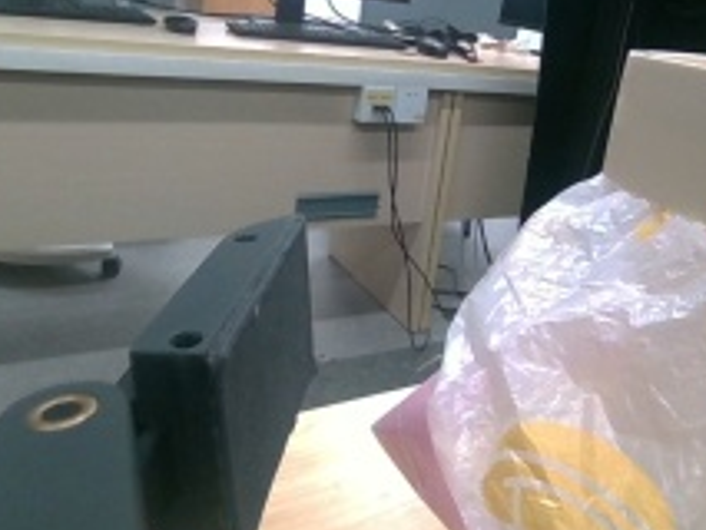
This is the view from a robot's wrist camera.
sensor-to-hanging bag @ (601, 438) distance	14.0 cm
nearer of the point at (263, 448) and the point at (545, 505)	The point at (263, 448)
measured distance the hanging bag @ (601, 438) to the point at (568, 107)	147.4 cm
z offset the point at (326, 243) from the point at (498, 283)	218.1 cm
